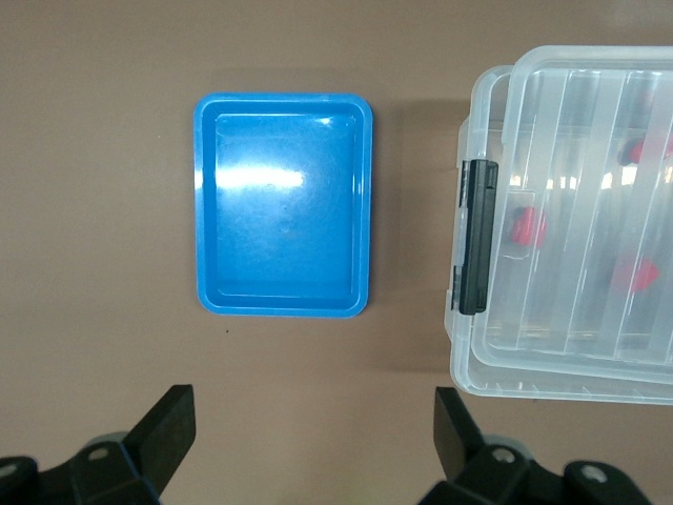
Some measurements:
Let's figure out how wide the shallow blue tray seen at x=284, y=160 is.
approx. 10.4 in

